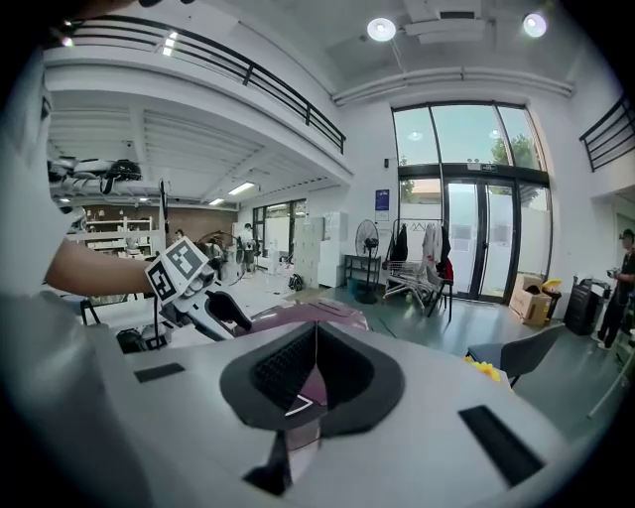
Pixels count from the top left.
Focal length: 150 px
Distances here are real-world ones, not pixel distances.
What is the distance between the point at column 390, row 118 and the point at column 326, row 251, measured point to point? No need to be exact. approx. 350 cm
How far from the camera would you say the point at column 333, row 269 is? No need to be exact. approx. 322 cm
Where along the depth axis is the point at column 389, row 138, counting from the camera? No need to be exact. approx. 271 cm
